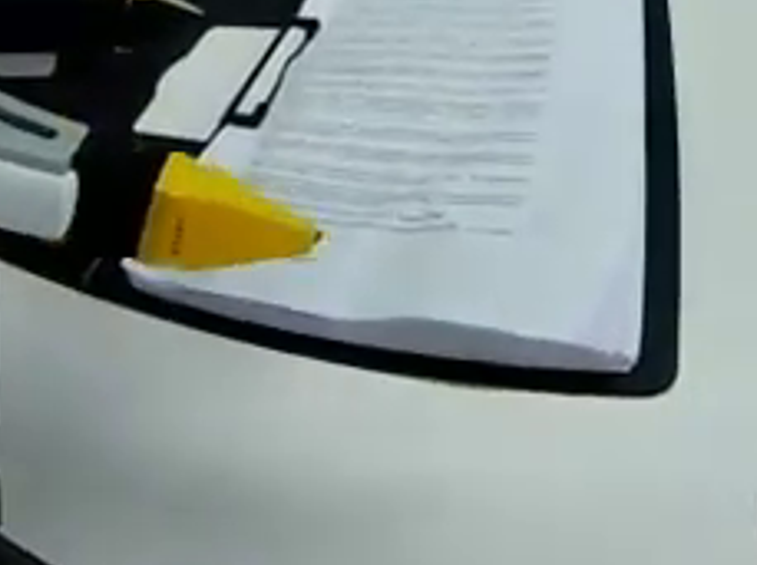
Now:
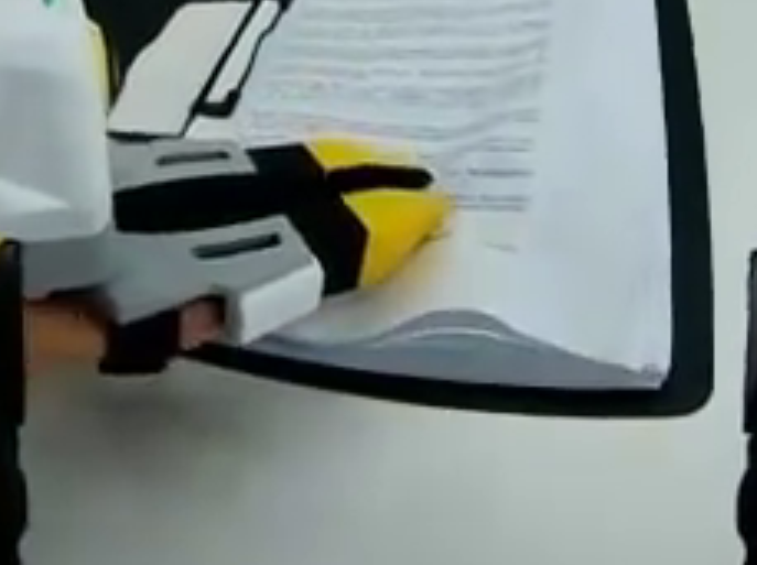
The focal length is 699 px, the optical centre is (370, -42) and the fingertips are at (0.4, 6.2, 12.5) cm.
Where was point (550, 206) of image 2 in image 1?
[540, 214]
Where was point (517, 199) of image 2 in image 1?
[511, 205]
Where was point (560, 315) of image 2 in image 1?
[543, 308]
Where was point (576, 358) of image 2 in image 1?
[556, 344]
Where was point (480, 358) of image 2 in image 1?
[470, 341]
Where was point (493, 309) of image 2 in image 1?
[483, 301]
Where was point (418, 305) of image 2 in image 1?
[415, 294]
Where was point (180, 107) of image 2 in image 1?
[209, 116]
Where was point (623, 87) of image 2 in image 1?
[610, 118]
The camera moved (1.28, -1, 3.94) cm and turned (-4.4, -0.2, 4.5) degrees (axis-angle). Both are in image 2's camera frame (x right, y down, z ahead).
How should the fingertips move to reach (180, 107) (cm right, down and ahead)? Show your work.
Same point in image 1: (209, 116)
Lens distortion: small
With the camera's turn undone = (209, 116) rotated by (4.4, 0.2, -4.5) degrees = (225, 72)
Shift in x = 225 - 180 = 45 px
Pixels from centre = 225 - 370 = -145 px
Depth = (focal length × move right - pixels from centre × move ahead) / shift = (699 × 1.28 - (-145) × 3.94) / 45 = (894.72 - (-571.3)) / 45 = 1466.02 / 45 = 32.6 cm
Right of the camera ≈ -9.3 cm
Down from the camera ≈ 7.3 cm
Offset = (right, down, depth) - fingertips = (-9.3, 7.3, 32.6) - (0.4, 6.2, 12.5) = (-9.7, 1.1, 20.1) cm
Between the fingers? no
